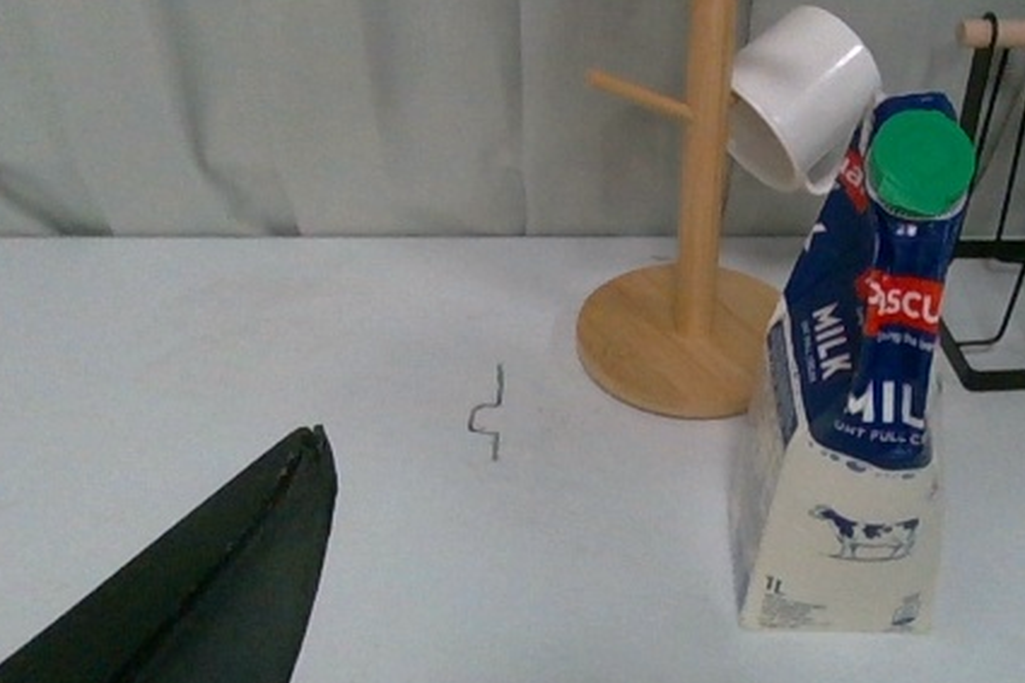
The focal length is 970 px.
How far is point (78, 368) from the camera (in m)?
0.51
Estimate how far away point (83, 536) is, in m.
0.41
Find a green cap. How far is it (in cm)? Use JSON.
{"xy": [920, 153], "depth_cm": 27.6}
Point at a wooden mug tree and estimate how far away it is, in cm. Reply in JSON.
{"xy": [674, 334], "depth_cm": 51.7}
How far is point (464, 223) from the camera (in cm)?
60.9
